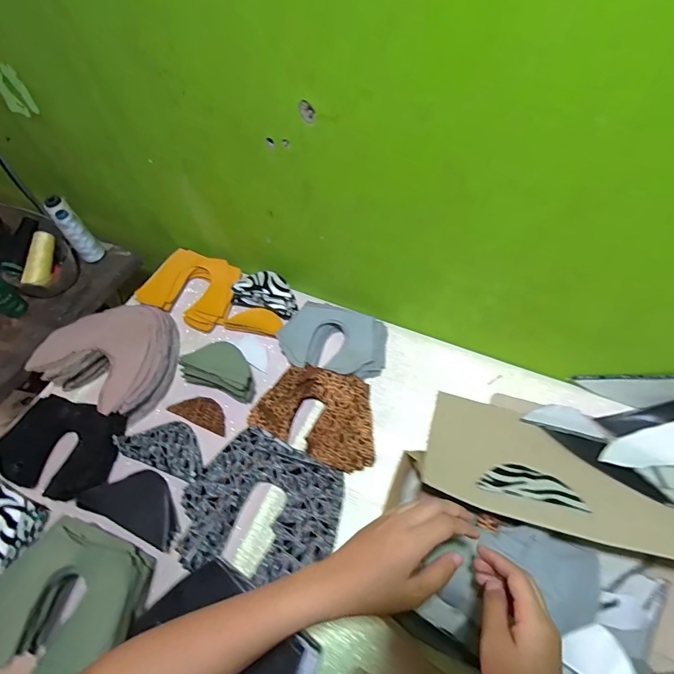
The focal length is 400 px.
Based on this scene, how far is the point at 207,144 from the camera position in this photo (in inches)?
21.72

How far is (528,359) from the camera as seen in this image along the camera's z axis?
0.599 metres

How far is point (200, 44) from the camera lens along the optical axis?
0.441 meters

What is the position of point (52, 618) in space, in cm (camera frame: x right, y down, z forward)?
(-33.7, 33.4, 46.9)

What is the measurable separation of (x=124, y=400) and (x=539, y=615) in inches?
22.16

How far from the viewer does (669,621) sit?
1.404ft

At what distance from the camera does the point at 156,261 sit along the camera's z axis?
2.647 ft

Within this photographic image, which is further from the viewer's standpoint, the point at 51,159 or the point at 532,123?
the point at 51,159

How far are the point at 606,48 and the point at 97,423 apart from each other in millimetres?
716

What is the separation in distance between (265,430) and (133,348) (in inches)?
10.29

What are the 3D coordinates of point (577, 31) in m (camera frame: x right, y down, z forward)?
(0.179, -0.228, 0.295)

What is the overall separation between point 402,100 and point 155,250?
1.935 ft

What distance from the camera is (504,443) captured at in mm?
530

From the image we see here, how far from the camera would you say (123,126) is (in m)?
0.627

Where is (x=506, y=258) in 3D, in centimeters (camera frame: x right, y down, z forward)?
(20.6, -9.5, 48.2)

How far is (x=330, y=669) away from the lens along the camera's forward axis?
43.0 cm

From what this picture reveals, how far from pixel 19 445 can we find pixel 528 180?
74.9 cm

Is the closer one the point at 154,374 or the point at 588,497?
the point at 588,497

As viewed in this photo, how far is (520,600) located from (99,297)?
2.755 feet

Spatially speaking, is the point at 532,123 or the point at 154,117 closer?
the point at 532,123

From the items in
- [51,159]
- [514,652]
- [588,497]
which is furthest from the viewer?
[51,159]

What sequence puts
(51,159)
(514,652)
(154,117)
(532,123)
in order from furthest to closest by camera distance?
(51,159) > (154,117) > (532,123) > (514,652)

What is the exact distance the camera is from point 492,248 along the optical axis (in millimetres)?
479
